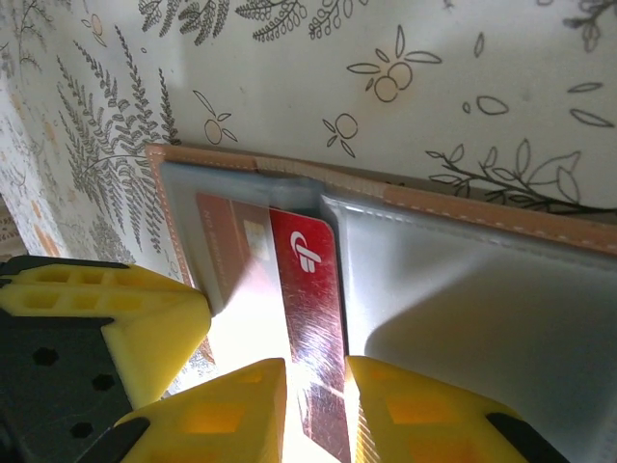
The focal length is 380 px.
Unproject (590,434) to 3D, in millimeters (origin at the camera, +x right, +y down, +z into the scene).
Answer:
(50, 36, 67)

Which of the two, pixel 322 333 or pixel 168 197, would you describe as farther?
pixel 168 197

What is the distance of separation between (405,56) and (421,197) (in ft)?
0.09

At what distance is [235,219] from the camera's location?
4.23 inches

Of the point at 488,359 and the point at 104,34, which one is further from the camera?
the point at 104,34

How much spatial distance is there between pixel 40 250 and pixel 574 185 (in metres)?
0.53

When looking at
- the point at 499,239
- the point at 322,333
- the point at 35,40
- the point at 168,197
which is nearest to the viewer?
the point at 499,239

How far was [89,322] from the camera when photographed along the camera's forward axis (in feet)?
0.35

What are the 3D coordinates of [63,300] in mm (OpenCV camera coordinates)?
(-77, 22, 116)

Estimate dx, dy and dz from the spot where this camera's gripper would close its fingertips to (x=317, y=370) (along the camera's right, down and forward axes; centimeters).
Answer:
(0.1, 0.6, 1.9)

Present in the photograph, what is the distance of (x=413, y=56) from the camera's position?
68mm

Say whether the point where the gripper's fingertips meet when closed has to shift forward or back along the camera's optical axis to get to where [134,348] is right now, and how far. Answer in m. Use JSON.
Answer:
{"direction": "forward", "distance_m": 0.020}

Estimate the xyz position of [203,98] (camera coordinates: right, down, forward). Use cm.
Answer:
(-3.3, -4.0, 11.5)

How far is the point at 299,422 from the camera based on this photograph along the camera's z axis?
13.3cm

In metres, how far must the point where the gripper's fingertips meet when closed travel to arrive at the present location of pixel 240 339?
0.05

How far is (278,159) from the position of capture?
0.10 m

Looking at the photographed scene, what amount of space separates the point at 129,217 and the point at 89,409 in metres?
0.11

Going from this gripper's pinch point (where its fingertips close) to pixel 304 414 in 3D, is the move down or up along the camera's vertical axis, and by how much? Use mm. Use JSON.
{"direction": "down", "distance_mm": 27}

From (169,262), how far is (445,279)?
0.481 feet

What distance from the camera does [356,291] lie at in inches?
3.56

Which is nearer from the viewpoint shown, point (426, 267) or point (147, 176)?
point (426, 267)

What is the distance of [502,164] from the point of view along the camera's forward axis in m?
0.07

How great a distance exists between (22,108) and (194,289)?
220mm

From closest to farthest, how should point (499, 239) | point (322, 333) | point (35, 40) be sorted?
point (499, 239) < point (322, 333) < point (35, 40)

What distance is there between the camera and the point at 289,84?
9.0cm

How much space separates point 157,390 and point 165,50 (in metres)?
0.11

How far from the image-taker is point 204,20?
101 mm
